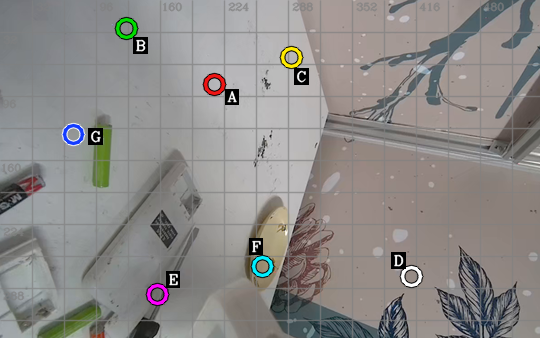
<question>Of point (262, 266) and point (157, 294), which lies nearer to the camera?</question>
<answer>Point (157, 294)</answer>
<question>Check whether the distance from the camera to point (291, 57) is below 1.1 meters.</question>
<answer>Yep</answer>
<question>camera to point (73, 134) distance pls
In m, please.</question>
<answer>About 0.214 meters</answer>
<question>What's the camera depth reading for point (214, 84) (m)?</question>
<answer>About 0.347 meters</answer>
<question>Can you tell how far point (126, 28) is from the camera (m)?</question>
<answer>About 0.239 meters</answer>
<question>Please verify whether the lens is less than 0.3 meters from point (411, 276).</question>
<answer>Nope</answer>
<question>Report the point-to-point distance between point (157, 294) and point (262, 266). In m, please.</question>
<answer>About 0.271 meters</answer>
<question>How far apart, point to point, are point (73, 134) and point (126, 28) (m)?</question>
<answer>About 0.083 meters</answer>
